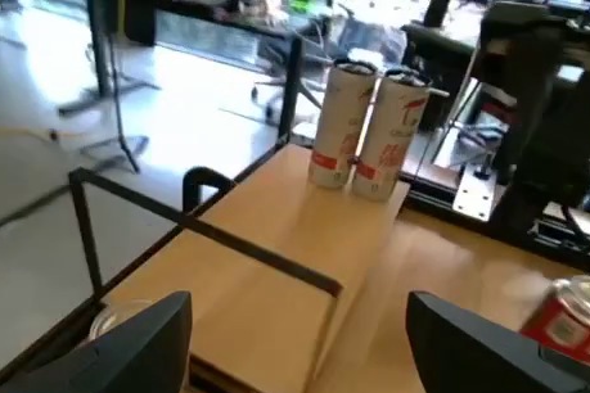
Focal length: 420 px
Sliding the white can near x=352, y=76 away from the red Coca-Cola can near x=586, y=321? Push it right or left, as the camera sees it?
left
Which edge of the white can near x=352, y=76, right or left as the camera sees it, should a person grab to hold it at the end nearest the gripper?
left
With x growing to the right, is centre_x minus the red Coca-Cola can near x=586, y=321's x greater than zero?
no
